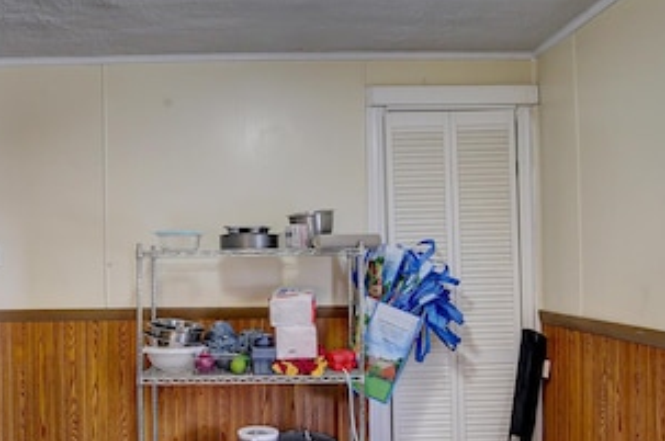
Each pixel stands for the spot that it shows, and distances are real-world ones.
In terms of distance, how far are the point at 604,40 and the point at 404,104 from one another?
78 cm

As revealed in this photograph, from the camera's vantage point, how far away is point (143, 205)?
2.61m

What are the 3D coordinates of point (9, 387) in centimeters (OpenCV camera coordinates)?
(-146, 75, 245)

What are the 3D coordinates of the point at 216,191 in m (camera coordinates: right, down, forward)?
(-0.54, -0.12, 2.66)

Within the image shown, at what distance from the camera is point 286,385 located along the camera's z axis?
8.50 feet

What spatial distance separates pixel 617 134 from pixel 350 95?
1.07 meters

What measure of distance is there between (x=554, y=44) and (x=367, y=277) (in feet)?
4.14

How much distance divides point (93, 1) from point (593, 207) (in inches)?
78.4

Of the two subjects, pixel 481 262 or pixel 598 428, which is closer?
pixel 598 428

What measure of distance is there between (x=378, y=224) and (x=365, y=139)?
1.28ft

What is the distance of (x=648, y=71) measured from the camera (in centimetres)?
212

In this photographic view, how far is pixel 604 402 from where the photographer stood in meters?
2.30

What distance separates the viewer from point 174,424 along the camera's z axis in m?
2.54

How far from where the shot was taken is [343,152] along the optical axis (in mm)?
2753

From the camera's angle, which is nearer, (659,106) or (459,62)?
(659,106)

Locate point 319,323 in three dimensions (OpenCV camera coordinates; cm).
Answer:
(-8, 47, 266)

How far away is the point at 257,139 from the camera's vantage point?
8.88 feet

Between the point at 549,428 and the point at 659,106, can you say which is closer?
the point at 659,106

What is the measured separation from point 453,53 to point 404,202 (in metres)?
0.70

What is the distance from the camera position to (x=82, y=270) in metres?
2.56

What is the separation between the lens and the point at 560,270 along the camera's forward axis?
2650mm
